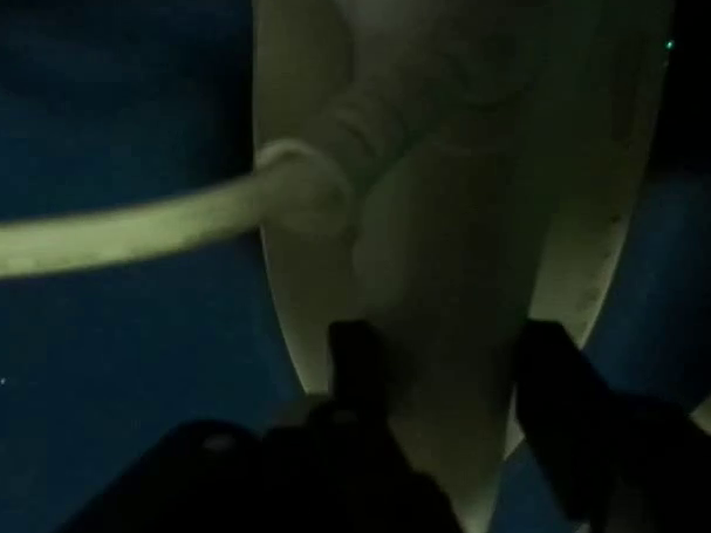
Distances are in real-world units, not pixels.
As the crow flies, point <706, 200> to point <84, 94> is 8 inches.
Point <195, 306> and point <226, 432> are 8 inches apart.
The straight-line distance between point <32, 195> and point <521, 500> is 9 inches.
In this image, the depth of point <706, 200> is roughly 11 inches.
